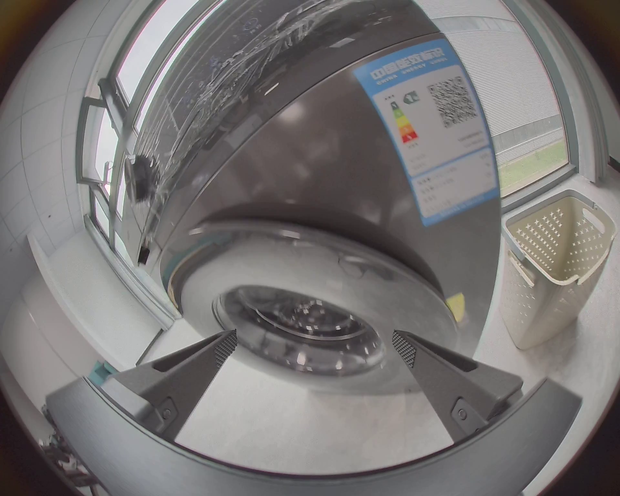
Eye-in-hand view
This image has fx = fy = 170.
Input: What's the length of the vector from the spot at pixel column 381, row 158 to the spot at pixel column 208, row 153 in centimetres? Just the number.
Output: 12.2
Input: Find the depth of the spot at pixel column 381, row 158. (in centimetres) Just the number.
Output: 8.8
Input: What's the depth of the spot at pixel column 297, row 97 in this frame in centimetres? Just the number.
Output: 7.6
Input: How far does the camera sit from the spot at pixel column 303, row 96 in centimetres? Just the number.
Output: 7.5
